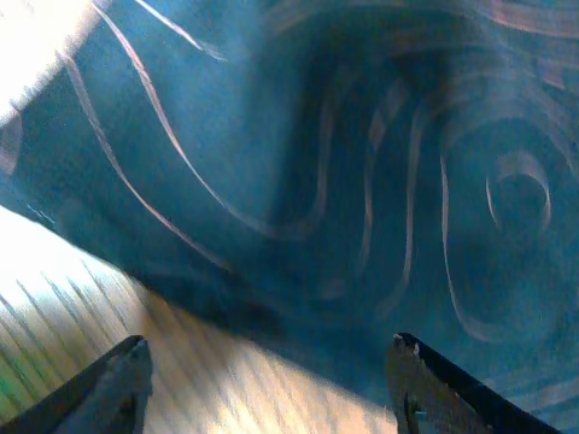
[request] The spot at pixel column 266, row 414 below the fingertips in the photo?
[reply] yes
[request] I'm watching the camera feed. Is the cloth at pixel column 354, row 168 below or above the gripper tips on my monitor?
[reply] above
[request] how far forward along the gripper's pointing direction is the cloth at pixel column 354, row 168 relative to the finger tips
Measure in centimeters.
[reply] around 4.8 centimeters
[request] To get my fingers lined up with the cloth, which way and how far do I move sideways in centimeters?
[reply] 2.8 centimeters right
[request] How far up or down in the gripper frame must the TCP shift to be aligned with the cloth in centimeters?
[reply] 3.2 centimeters up
